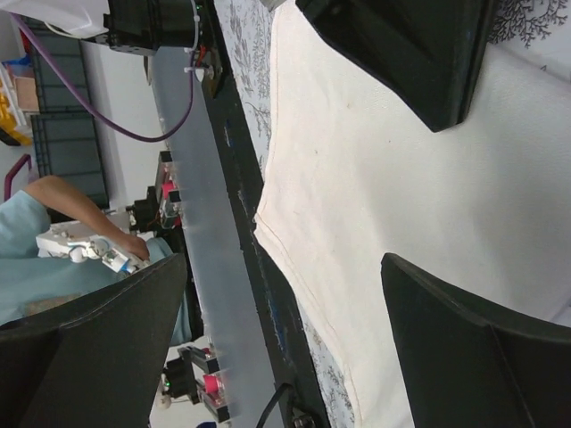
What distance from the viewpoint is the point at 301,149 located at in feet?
0.961

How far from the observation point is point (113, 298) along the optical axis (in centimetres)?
9.3

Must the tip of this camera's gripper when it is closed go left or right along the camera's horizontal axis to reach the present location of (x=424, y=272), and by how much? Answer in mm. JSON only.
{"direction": "right", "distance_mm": 48}

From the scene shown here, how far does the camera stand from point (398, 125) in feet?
0.644

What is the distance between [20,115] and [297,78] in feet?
8.123

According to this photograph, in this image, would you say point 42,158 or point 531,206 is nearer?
point 531,206

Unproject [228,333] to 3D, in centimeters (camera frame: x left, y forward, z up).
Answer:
(10.6, 64.9, -21.4)

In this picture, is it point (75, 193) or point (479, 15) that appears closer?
point (479, 15)

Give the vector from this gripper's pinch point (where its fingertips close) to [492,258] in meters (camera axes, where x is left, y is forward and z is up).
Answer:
(-0.098, 0.014, 0.000)

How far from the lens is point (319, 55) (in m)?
0.251

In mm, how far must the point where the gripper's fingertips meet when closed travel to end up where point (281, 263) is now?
211

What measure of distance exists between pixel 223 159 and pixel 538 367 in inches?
18.71

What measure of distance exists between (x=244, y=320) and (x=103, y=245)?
475mm

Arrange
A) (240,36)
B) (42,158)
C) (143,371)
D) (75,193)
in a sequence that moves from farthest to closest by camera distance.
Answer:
(42,158), (75,193), (240,36), (143,371)

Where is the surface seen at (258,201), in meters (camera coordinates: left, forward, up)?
(0.032, 0.410, 0.020)

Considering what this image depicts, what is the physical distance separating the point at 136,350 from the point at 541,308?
0.159 m

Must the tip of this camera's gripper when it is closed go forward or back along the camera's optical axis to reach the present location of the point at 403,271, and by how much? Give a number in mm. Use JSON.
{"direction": "back", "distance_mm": 28}

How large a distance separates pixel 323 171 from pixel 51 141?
7.828 feet

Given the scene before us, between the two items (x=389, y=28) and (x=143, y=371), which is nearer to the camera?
(x=143, y=371)

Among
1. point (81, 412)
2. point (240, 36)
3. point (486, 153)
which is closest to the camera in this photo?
point (81, 412)

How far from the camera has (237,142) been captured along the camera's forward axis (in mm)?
440

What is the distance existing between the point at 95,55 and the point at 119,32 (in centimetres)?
242.3

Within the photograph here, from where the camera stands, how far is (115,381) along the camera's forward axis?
89 millimetres

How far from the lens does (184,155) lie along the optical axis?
738 mm

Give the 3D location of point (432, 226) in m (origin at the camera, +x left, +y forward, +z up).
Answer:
(-0.079, 0.187, -0.004)

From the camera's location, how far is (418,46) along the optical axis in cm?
13.5

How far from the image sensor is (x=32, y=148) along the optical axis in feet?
7.557
